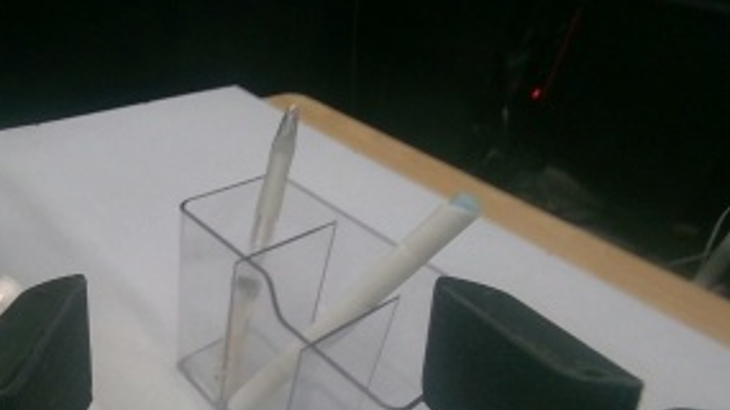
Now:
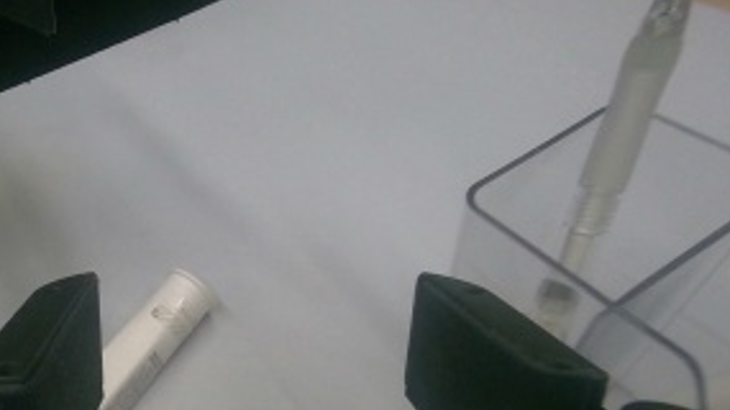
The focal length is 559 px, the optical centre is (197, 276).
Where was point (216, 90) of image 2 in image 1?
[59, 176]
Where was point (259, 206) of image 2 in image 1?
[78, 253]
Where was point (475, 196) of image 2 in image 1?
[186, 205]
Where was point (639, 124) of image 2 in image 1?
[279, 181]
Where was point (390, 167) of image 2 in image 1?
[179, 238]
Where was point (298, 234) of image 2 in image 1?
[104, 273]
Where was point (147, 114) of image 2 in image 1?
[0, 184]
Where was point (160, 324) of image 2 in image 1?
out of view
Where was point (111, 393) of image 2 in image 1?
out of view
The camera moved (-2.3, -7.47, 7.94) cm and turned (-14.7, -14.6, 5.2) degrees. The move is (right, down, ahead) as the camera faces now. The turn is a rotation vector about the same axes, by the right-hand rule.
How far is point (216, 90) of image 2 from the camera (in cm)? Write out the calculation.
Same point in image 1: (59, 176)
Lens distortion: small
Without the rotation = (59, 176) rotated by (14.7, 14.6, -5.2) degrees = (184, 30)
Shift in y = 30 - 90 = -60 px
Pixels from centre = 30 - 276 = -246 px
Depth = (focal length * move down - pixels from centre * move ahead) / shift = (559 * (-7.47) - (-246) * 7.94) / (-60) = (-4175.73 - (-1953.24)) / (-60) = -2222.49 / (-60) = 37.0 cm
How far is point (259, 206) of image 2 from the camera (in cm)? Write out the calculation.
Same point in image 1: (78, 253)
Lens distortion: small
Without the rotation = (78, 253) rotated by (14.7, 14.6, -5.2) degrees = (213, 111)
Shift in y = 111 - 206 = -95 px
Pixels from centre = 111 - 276 = -165 px
Depth = (focal length * move down - pixels from centre * move ahead) / shift = (559 * (-7.47) - (-165) * 7.94) / (-95) = (-4175.73 - (-1310.1)) / (-95) = -2865.63 / (-95) = 30.2 cm
